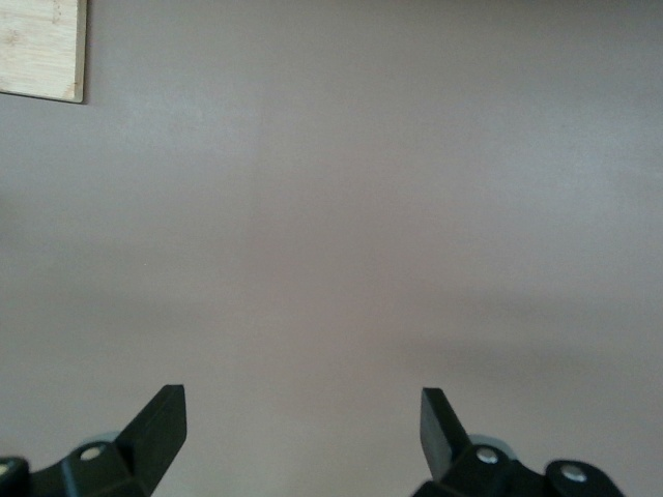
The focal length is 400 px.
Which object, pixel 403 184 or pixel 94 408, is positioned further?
pixel 94 408

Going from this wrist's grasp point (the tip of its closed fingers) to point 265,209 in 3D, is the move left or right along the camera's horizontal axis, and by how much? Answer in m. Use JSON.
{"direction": "left", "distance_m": 0.080}

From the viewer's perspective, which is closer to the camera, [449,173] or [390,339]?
[449,173]

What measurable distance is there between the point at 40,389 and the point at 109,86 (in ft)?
1.47

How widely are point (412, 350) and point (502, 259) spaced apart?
0.565 ft

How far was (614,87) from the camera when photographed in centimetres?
49.2

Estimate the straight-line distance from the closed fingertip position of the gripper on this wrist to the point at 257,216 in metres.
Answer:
0.40

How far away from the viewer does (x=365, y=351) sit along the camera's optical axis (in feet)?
1.82

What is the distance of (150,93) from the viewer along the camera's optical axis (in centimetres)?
51.8

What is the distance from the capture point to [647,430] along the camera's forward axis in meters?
0.55

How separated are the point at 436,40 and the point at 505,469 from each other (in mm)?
511

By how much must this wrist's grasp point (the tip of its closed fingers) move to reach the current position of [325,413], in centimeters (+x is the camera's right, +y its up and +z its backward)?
(-0.1, -17.4, -40.7)

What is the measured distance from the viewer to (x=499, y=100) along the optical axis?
0.50 meters

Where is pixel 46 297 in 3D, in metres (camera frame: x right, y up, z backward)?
(-0.410, -0.068, -0.564)

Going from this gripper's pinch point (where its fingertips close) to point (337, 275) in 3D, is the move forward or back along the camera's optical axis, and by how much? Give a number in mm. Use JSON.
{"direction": "forward", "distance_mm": 378}

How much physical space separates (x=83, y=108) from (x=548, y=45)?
0.60 m

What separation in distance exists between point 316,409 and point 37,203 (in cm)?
48.1

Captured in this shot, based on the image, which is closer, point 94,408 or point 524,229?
point 524,229

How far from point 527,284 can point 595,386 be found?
176 mm

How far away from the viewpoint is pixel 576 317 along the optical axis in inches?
21.07

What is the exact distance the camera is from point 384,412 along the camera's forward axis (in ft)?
1.86

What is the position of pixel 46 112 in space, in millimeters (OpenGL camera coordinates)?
(-382, 183, -527)

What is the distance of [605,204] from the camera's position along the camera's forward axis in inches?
20.17

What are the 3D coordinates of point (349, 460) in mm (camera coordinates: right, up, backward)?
(23, -306, -580)

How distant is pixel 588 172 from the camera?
508 millimetres
